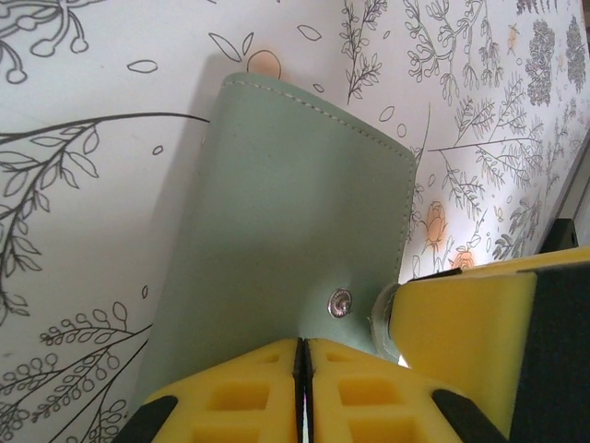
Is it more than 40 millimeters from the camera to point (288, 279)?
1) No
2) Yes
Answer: 2)
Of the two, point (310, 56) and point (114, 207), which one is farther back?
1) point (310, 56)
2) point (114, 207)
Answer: 1)
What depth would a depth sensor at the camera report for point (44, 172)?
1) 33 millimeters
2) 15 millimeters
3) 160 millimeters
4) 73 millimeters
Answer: 4)
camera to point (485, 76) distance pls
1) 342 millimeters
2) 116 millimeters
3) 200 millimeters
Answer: 3)
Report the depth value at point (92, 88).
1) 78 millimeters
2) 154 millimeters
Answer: 1)
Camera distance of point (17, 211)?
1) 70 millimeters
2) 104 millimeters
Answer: 1)
